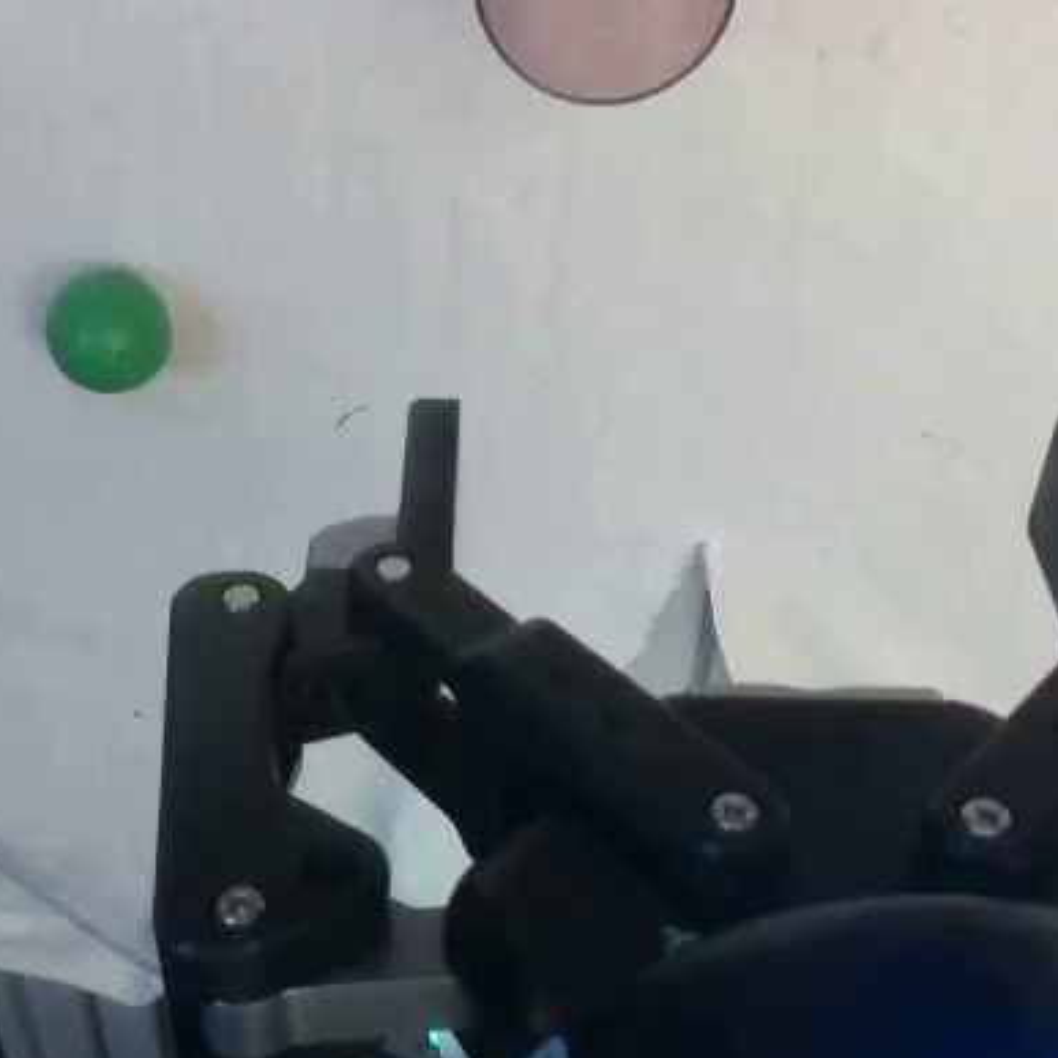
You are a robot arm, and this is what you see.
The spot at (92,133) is 0.0 inches above the tabletop.
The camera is 20.7 inches above the tabletop.
